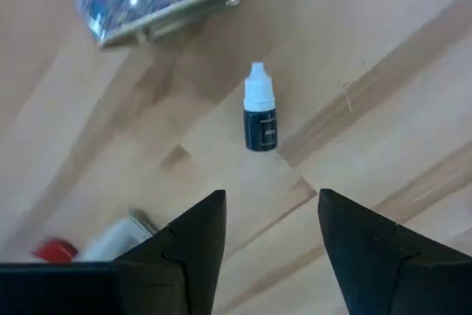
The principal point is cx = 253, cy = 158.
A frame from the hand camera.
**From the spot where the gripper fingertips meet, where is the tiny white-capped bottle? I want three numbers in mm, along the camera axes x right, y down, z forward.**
[-6, -42, 45]

